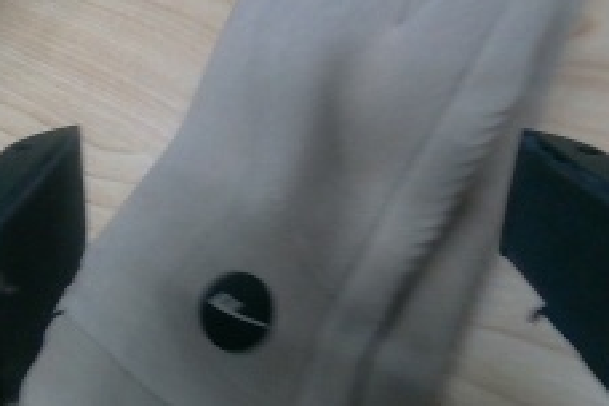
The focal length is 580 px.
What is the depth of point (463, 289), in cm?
12.2
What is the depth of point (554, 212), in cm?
8.3
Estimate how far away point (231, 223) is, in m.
0.142
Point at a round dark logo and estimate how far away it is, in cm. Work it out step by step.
Position in the image: (236, 311)
Opposite edges: (236, 273), (236, 351)
Span in pixels = 351 - 273 = 78 px
Real span: about 1.7 cm
Depth = focal length * real span / span in pixels = 580 * 1.7 / 78 = 12.6 cm
